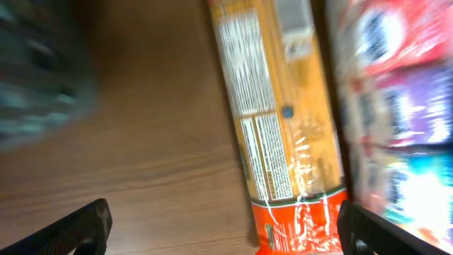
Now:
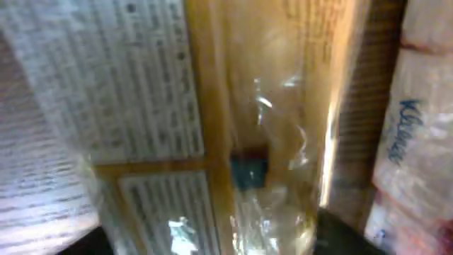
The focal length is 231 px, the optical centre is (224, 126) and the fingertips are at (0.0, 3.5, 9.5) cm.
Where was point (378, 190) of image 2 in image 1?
[347, 143]
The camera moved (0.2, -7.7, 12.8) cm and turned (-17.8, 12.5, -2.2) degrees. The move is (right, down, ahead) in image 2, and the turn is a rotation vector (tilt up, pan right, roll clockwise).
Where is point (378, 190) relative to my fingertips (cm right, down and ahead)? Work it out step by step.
Match in image 1: (347, 143)
Lens distortion: small
Corrected for the turn = (347, 143) rotated by (17.8, -12.5, 2.2) degrees = (291, 75)
Parallax in y = 75 - 190 = -115 px
Pixels from centre = 75 - 126 = -51 px
Depth = (focal length × move down - pixels from centre × move ahead) / parallax = (231 × (-7.7) - (-51) × 12.8) / (-115) = (-1778.7 - (-652.8)) / (-115) = -1125.9 / (-115) = 9.8 cm
Right of the camera = (x - centre x) × depth / focal length = (378 - 224) × 9.8 / 231 = 6.5 cm
Down from the camera = (y - centre y) × depth / focal length = (190 - 126) × 9.8 / 231 = 2.7 cm
From the fingertips = (right, down, depth) - fingertips = (6.5, 2.7, 9.8) - (0.0, 3.5, 9.5) = (6.5, -0.8, 0.3) cm
Would the fingertips close on that exact spot? no
